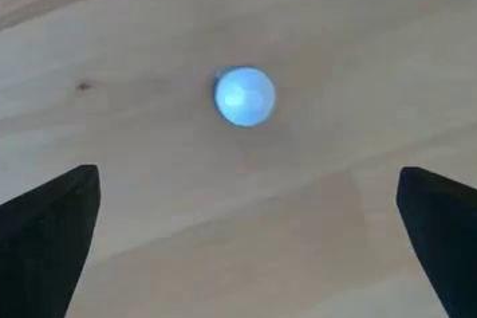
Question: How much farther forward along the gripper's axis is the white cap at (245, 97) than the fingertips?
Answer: 22 millimetres

